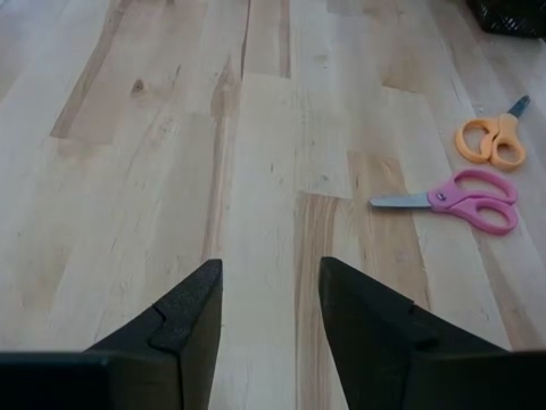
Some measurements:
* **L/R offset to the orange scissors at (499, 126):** right by 219mm
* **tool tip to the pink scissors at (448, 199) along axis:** 154mm
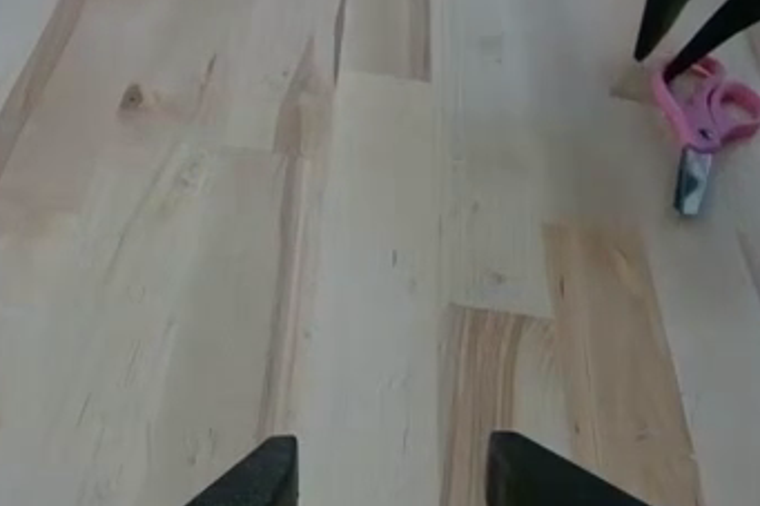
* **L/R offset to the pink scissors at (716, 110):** right by 173mm
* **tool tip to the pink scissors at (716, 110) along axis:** 261mm
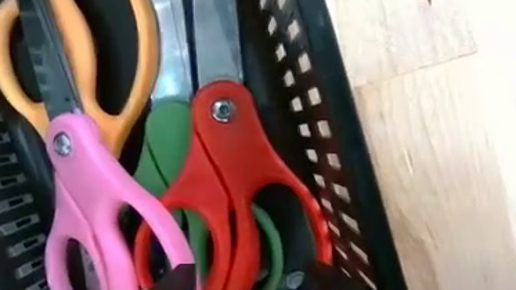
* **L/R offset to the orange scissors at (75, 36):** left by 49mm
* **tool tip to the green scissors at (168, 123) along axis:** 29mm
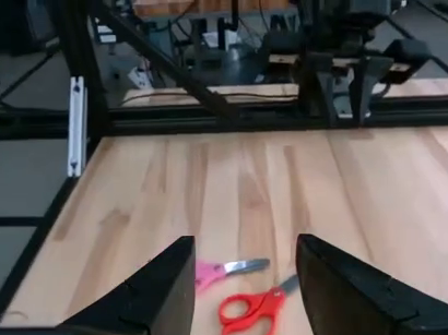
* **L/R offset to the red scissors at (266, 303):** right by 33mm
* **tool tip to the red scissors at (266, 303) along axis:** 182mm
